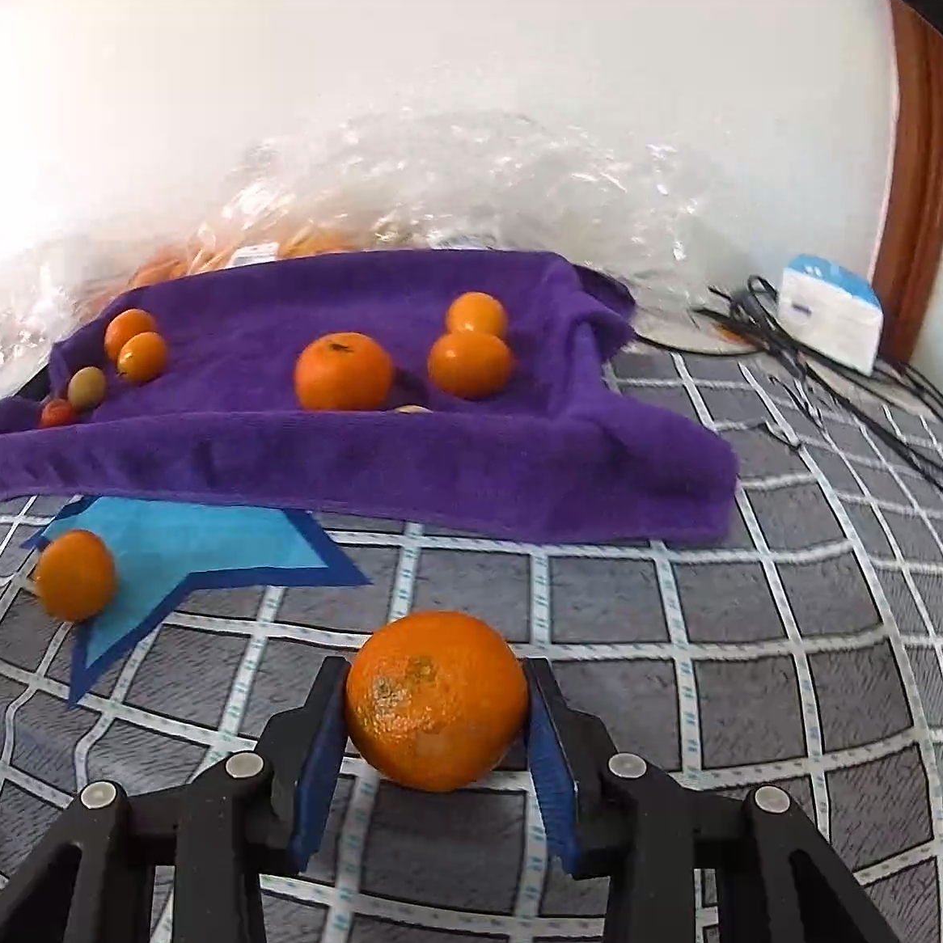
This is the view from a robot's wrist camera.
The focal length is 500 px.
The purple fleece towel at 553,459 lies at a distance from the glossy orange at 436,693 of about 87 mm.
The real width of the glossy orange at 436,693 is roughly 37 mm.
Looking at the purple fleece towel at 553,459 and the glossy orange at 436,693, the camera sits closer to the glossy orange.
